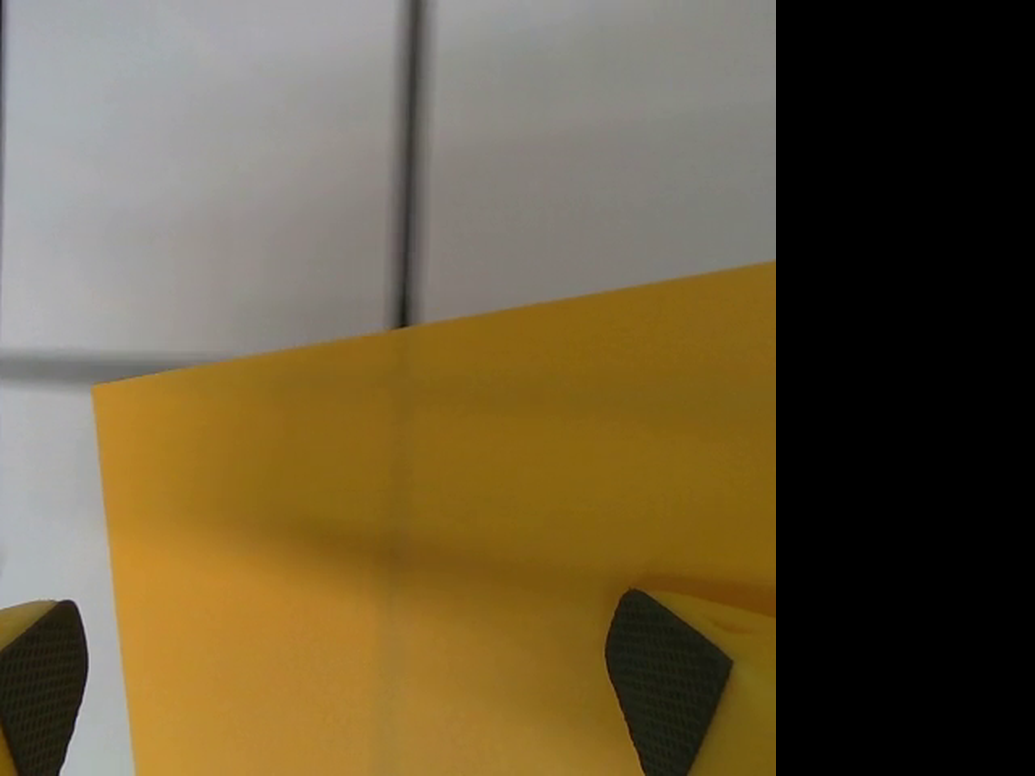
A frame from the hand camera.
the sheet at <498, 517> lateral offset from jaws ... 2.3cm to the right
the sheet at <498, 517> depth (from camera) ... 9.9cm
